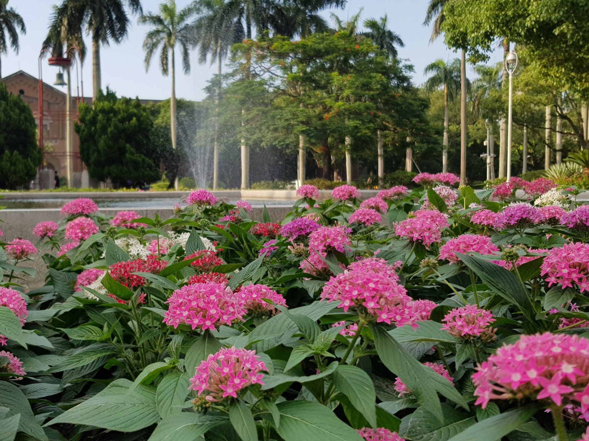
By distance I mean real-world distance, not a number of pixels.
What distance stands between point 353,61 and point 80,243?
855 inches

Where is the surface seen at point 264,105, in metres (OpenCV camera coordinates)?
(-1.28, -4.82, 24.32)

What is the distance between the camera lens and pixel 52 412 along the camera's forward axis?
1.75 m

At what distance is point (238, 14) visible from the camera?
31.0 metres

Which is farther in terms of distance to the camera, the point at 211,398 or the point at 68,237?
the point at 68,237

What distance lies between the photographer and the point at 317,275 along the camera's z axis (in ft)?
7.46

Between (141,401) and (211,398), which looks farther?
(141,401)

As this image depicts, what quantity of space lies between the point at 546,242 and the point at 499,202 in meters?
1.09

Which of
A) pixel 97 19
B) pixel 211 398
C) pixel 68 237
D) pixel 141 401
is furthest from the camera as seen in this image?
pixel 97 19

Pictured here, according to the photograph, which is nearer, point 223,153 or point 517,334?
point 517,334

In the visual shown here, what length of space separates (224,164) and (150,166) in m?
7.14

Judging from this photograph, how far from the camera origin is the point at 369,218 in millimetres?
3379

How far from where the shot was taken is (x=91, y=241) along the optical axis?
3160 mm

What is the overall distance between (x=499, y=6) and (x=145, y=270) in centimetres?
1466

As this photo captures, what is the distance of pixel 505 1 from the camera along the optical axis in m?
14.4

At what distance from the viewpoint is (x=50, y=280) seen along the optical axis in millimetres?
2892

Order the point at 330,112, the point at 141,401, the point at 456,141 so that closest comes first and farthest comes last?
the point at 141,401 → the point at 330,112 → the point at 456,141

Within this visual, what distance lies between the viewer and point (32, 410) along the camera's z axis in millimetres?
1720

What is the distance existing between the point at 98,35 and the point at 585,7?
85.2ft

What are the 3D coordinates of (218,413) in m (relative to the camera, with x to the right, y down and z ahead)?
(-0.15, 0.39, 1.17)

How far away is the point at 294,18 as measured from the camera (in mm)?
32292

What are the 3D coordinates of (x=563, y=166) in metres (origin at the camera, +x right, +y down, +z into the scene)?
(7.78, -1.58, 17.66)

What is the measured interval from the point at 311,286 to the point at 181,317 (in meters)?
0.82
